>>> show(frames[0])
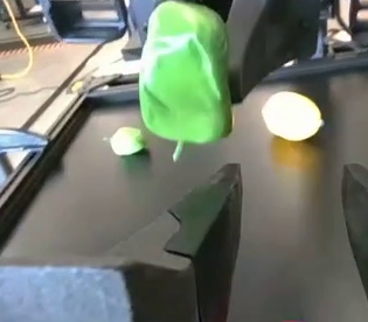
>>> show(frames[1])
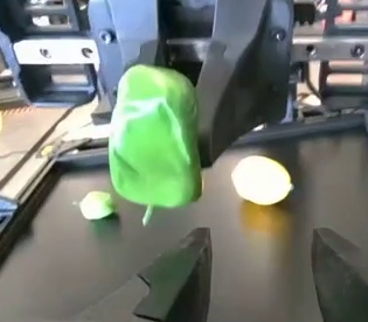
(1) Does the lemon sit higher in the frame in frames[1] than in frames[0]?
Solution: no
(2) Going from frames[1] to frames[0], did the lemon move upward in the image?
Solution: yes
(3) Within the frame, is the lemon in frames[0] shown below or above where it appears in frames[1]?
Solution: above
